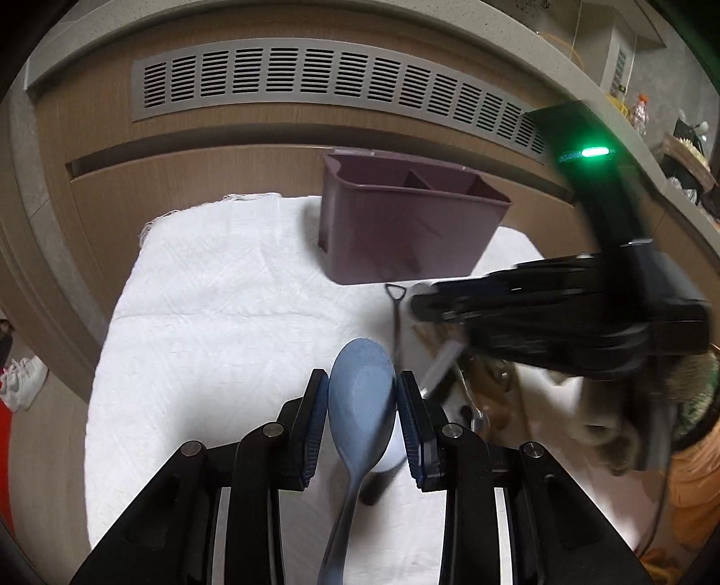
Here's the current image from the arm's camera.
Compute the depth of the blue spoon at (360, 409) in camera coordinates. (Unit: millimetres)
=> Depth: 108mm.
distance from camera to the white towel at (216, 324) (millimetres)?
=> That's 205mm.
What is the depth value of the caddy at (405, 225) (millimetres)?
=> Roughly 228mm.
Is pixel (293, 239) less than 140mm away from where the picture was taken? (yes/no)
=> no
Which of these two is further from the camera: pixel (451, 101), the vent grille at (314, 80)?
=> Pixel (451, 101) is farther.
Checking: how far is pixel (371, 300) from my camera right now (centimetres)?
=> Roughly 25.7cm.
